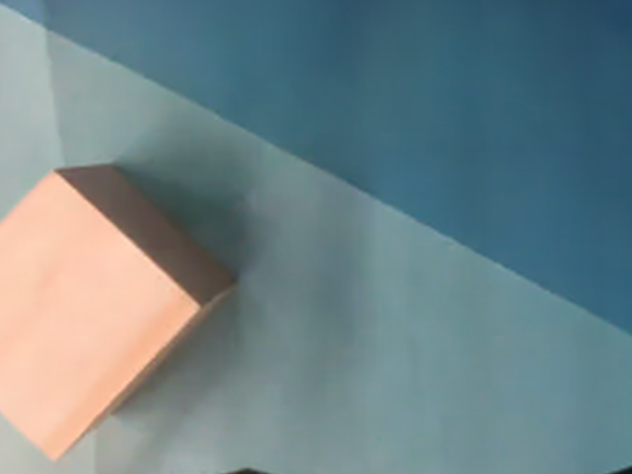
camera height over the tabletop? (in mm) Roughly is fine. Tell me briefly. It's 417 mm up.
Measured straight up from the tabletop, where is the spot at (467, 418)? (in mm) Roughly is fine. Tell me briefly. It's 0 mm up.
